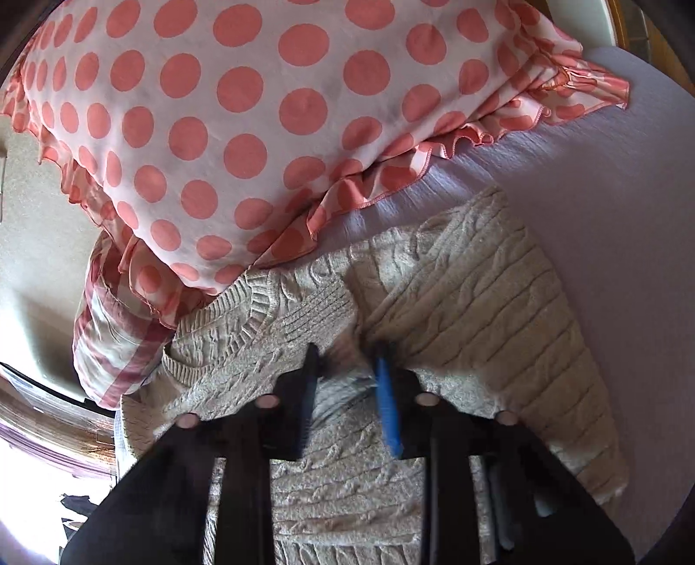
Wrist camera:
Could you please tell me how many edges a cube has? Twelve edges
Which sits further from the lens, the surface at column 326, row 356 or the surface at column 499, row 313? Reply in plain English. Between the surface at column 499, row 313 and the surface at column 326, row 356, the object deeper in the scene is the surface at column 326, row 356.
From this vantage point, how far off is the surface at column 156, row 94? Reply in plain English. Along the camera's viewing axis, the surface at column 156, row 94 is 9.7 centimeters out.
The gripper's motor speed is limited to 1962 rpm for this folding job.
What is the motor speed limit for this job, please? The motor speed is limited to 1962 rpm.
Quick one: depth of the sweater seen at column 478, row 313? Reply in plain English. The z-distance from the camera to the sweater seen at column 478, row 313 is 9.5 centimeters.
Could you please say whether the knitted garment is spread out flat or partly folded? It is partly folded, with one part laid over the rest.
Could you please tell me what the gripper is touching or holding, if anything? A beige cable-knit sweater
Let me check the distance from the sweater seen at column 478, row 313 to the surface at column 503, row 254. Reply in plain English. The distance separating the sweater seen at column 478, row 313 and the surface at column 503, row 254 is roughly 2.6 centimeters.
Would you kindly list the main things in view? Polka-dot pillow, checked fabric item, knit sweater, purplish-grey sheet, gripper
